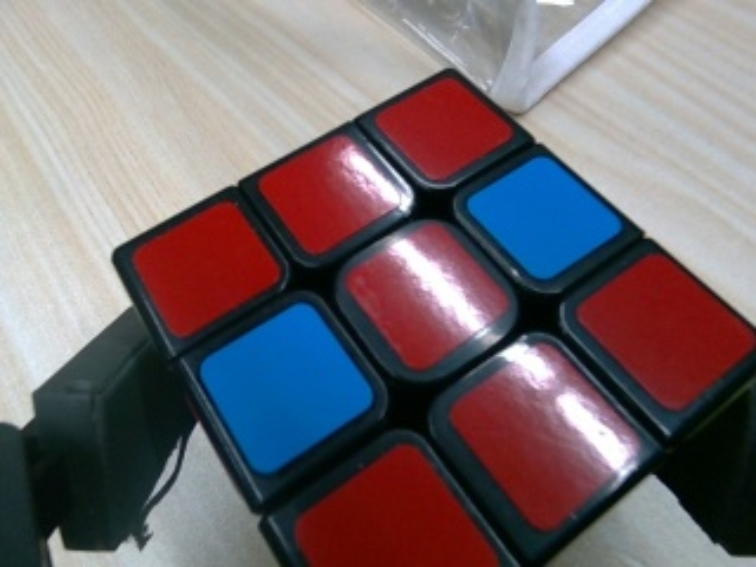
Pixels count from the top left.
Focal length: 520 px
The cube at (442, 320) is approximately 2 centimeters in width.
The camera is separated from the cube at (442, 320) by 6 centimeters.
